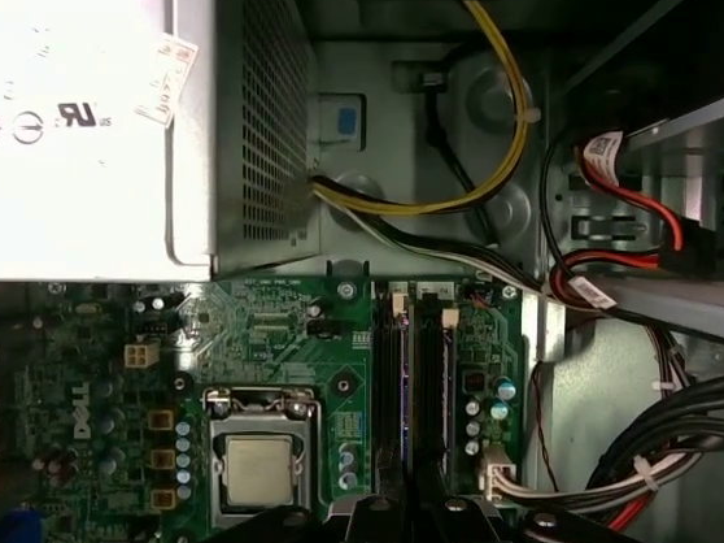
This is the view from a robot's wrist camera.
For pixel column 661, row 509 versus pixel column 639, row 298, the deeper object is pixel column 661, row 509.
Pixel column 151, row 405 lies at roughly 23.7 cm from the camera.
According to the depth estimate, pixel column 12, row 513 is 23.9 cm from the camera.
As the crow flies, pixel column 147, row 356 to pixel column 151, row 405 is 2.8 cm.
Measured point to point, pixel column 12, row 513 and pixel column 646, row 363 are 30.6 cm apart.
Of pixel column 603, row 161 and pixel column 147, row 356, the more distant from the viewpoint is pixel column 147, row 356.
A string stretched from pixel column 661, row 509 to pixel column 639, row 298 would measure 16.7 cm.
